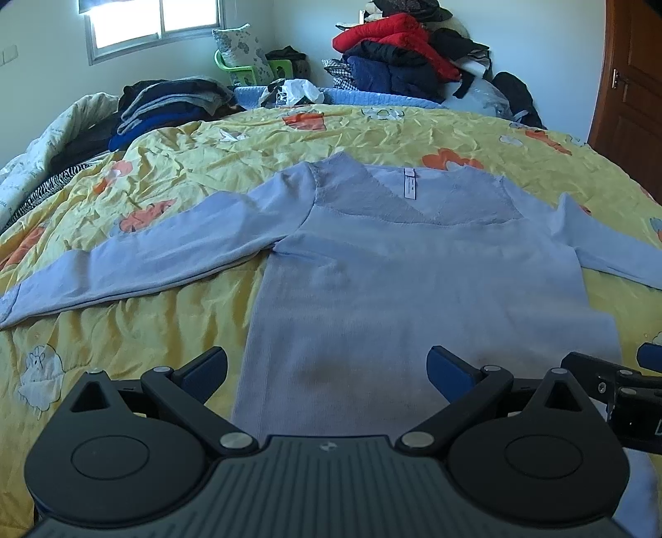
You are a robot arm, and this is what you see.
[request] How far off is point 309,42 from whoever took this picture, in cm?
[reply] 204.6 cm.
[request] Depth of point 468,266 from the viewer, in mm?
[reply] 245 mm.
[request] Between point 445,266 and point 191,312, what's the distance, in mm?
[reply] 206 mm.
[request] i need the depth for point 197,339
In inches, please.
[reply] 7.9 in.
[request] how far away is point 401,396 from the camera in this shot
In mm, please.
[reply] 166 mm.
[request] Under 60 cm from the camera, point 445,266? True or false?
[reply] True.
